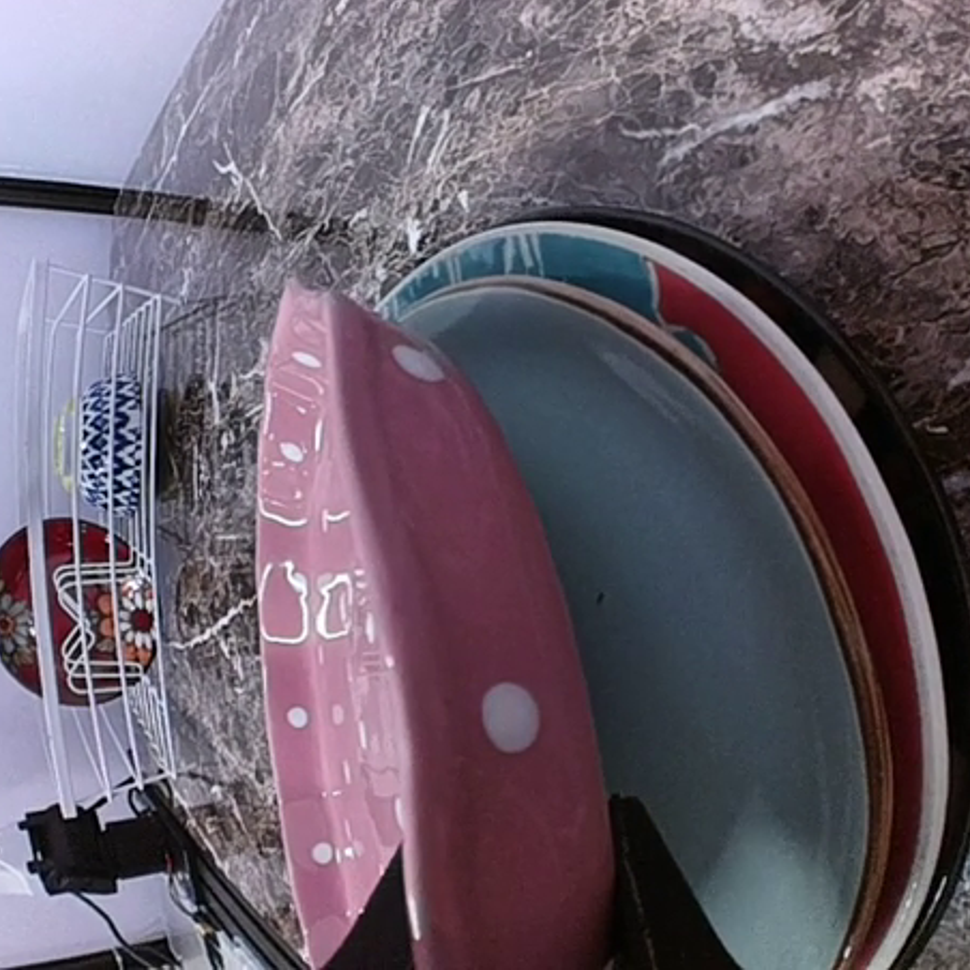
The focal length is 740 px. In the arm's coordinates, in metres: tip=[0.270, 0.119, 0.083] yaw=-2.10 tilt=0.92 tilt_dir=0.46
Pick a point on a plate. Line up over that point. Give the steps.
Plate: pixel (711, 653)
Where the gripper would land: (799, 699)
Gap right in the picture: about 0.013 m (measured in the arm's xy plane; from this camera angle, the point appears left of the landing spot)
Gap up in the picture: about 0.024 m
Picture right, in the arm's axes = (cos(yaw), sin(yaw)) = (cos(-2.10), sin(-2.10)) = (-0.505, -0.863)
Picture up, in the arm's axes = (-sin(yaw), cos(yaw)) = (0.863, -0.505)
Move = gap right * picture right + gap up * picture up = 0.013 * (-0.505, -0.863) + 0.024 * (0.863, -0.505) = (0.014, -0.023) m
Goal = tip + move = (0.270, 0.119) + (0.014, -0.023) = (0.284, 0.096) m
Distance to move = sqrt(0.014^2 + (-0.023)^2) = 0.027 m
Lined up before moving (within 0.02 m)? 0.027 >= 0.02, so no
